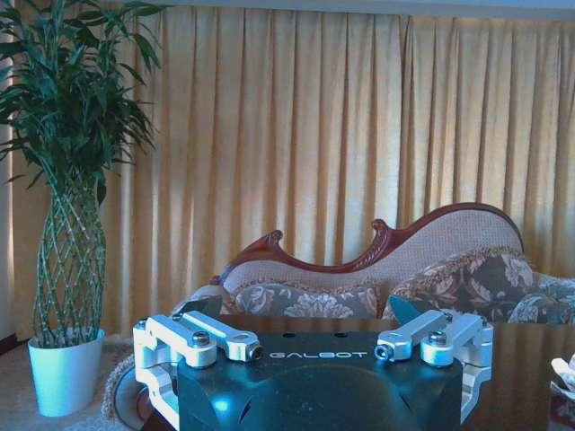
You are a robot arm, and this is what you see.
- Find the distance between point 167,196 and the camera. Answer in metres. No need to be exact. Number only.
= 2.4
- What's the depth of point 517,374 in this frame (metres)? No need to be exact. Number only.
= 0.5
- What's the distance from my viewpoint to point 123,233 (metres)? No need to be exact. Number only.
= 2.4
